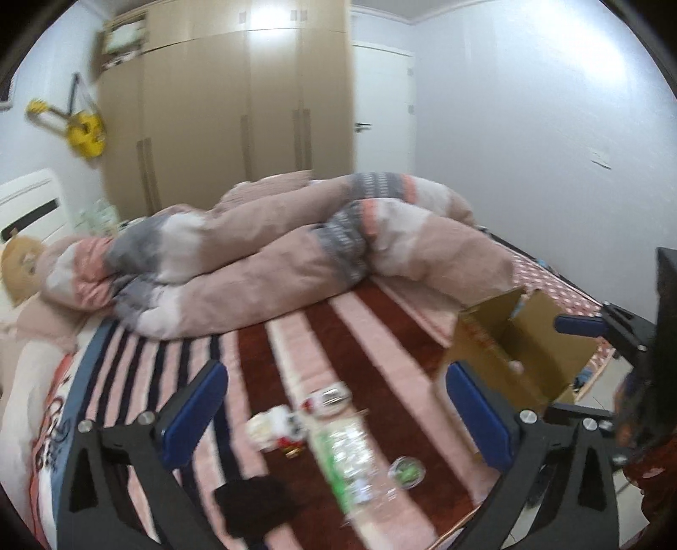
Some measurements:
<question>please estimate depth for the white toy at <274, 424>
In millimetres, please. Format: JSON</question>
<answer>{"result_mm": 296}</answer>
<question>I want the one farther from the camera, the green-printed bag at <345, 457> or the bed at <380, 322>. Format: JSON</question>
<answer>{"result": "bed"}</answer>
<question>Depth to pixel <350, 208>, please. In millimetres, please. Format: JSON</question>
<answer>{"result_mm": 599}</answer>
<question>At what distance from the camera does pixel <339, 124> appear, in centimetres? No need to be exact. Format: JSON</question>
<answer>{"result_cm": 186}</answer>
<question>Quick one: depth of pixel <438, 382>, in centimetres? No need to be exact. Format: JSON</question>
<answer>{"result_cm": 34}</answer>
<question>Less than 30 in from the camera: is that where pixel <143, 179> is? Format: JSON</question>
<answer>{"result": false}</answer>
